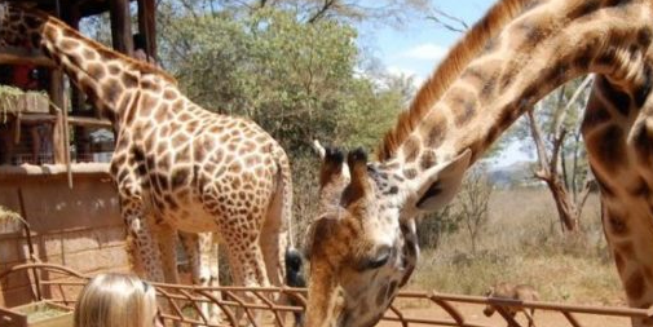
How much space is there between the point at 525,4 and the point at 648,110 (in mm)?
686

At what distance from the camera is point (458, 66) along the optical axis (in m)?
3.33

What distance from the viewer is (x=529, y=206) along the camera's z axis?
40.8 meters

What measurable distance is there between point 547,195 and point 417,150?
42476 millimetres

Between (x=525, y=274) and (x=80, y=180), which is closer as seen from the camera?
(x=80, y=180)

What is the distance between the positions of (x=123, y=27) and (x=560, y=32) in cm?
752

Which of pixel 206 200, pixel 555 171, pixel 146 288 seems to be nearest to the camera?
pixel 146 288

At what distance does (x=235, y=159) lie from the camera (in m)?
7.15

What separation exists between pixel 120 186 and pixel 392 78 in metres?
20.1

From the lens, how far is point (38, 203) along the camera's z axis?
886 cm

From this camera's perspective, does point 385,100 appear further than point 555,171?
Yes

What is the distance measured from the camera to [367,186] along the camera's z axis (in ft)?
9.02

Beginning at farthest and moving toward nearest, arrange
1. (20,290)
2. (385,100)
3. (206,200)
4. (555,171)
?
1. (385,100)
2. (555,171)
3. (20,290)
4. (206,200)

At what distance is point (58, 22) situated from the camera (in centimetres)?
875

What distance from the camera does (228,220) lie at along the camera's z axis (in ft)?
23.2

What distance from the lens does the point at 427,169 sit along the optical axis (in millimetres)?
2918

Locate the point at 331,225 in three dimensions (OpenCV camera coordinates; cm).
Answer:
(2, 21, 273)

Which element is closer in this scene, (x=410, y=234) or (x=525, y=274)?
(x=410, y=234)

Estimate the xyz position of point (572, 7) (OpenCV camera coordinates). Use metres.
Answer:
(1.02, -0.65, 3.32)

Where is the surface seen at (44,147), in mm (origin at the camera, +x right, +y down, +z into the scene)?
(-3424, -187, 9840)

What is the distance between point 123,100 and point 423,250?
1095cm

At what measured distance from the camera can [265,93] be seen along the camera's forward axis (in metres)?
16.7

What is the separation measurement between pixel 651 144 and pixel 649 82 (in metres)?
0.28
